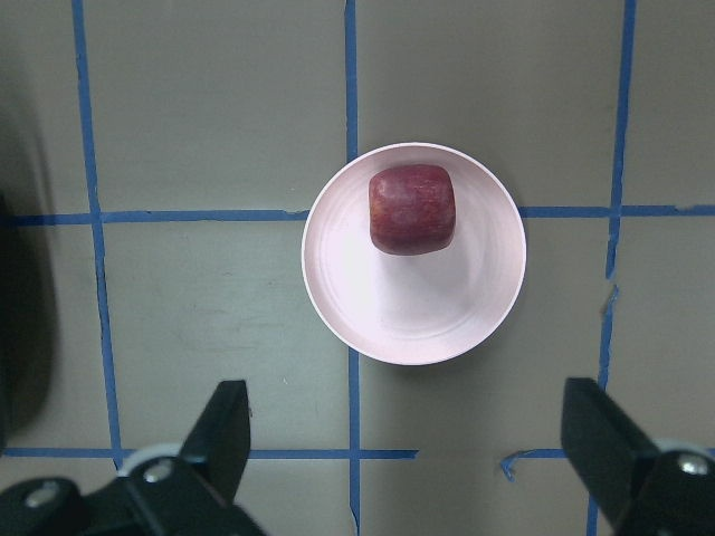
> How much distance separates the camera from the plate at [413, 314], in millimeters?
487
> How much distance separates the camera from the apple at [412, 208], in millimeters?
397
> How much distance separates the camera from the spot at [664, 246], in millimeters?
480
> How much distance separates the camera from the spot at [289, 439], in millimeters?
516
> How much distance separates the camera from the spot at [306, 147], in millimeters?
470
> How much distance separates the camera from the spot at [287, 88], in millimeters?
462
